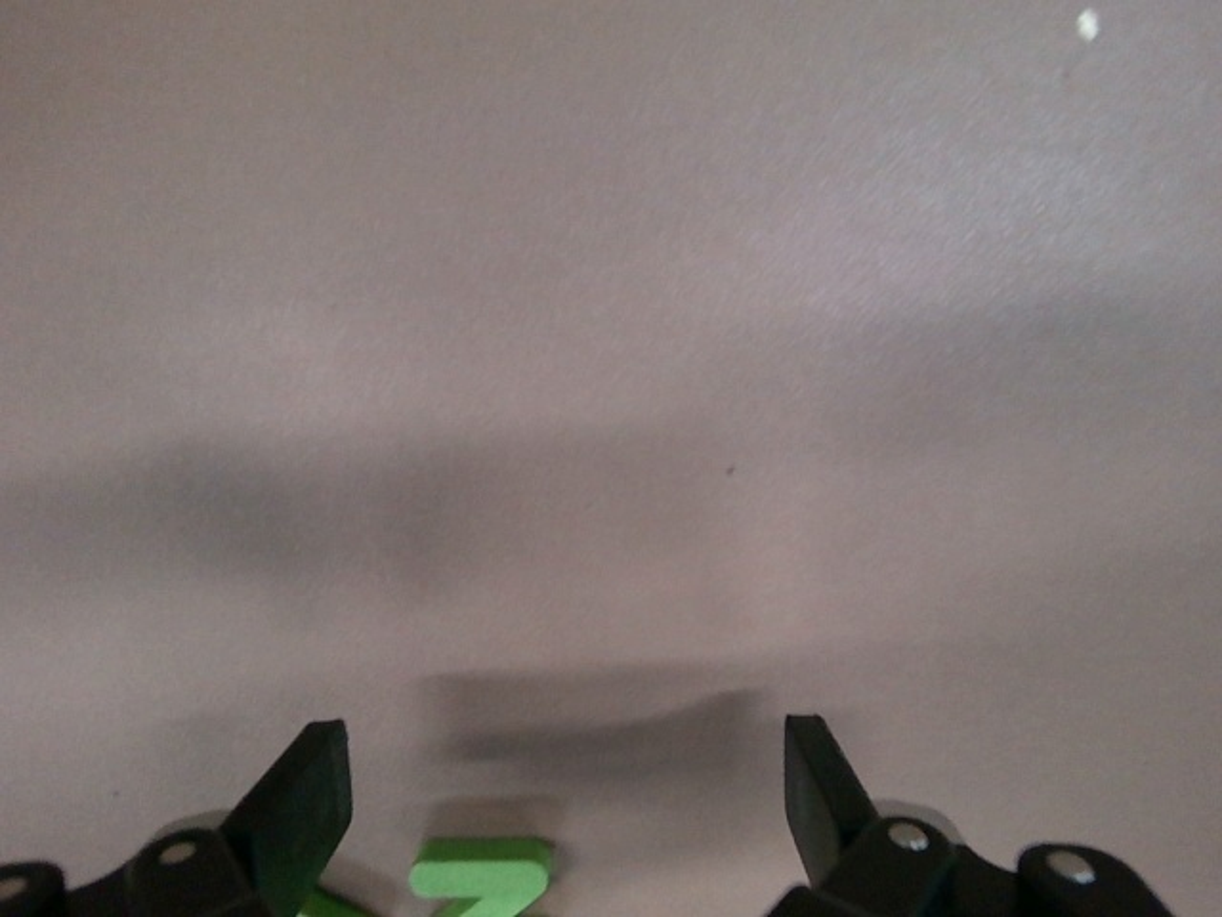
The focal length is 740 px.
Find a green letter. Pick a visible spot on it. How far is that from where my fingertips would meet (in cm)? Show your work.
Where the fingertips would meet: at (566, 730), depth ≈ 16.4 cm
Green letter: at (482, 874), depth ≈ 16.5 cm
Ahead = object depth - fingertip depth = 16.5 - 16.4 = 0.1 cm
Right of the fingertips ≈ -1.9 cm
Down from the fingertips ≈ 3.3 cm
Straight-line distance = √(ahead² + right² + down²) = √(0.1² + (-1.9)² + 3.3²) = 3.8 cm
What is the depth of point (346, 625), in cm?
16.5
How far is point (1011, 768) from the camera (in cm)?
16.4
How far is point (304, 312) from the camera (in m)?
0.16
